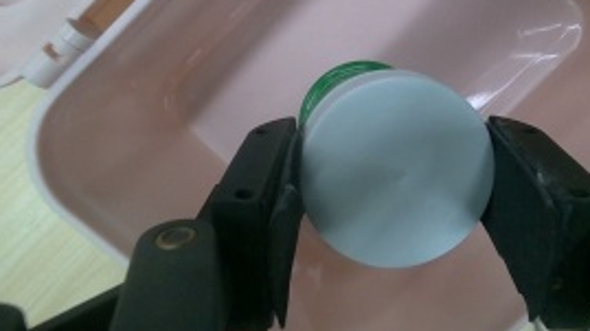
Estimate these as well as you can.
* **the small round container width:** 3.9 centimeters
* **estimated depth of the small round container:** 9.4 centimeters
